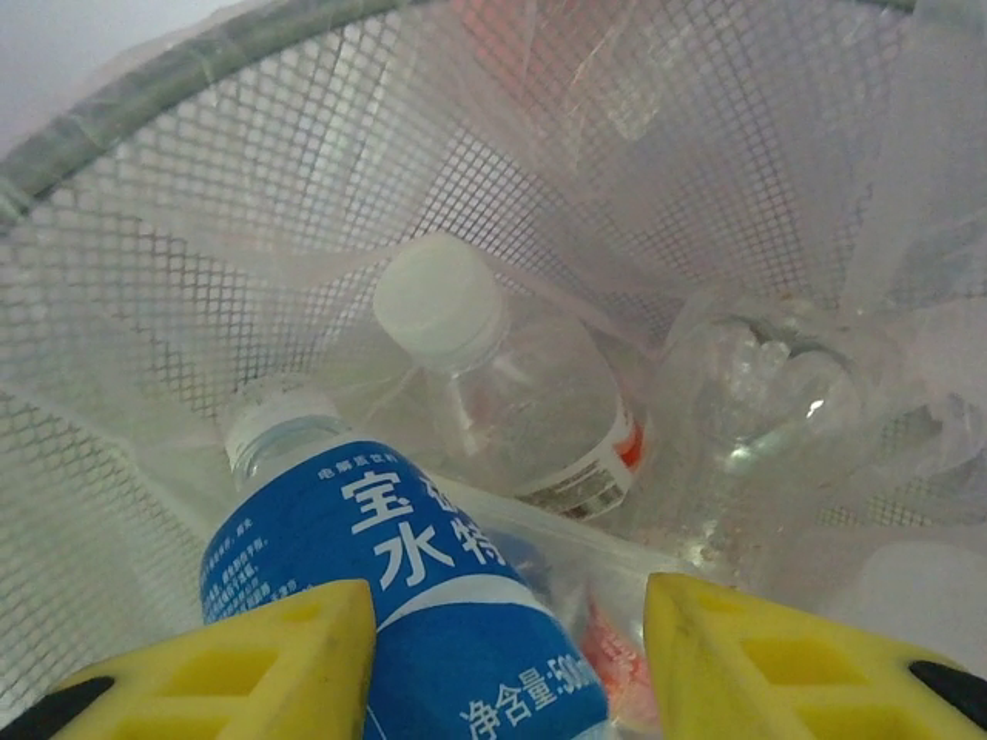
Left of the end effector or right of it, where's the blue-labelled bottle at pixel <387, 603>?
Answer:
Hmm, left.
